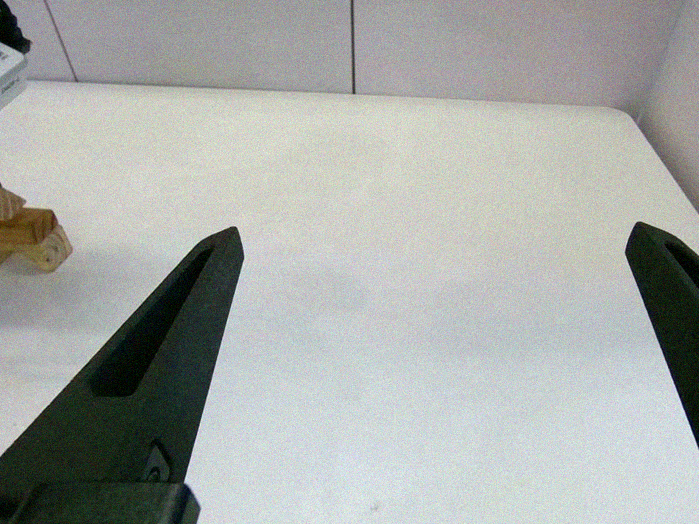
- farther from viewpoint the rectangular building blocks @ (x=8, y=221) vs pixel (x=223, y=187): pixel (x=223, y=187)
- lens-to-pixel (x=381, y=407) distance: 12.1 in
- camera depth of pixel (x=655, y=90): 23.2 in
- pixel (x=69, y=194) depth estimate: 20.0 in
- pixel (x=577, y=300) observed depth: 14.7 in
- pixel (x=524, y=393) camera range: 12.3 in
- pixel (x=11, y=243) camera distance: 15.6 in
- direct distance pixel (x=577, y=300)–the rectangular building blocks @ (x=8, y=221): 17.1 in
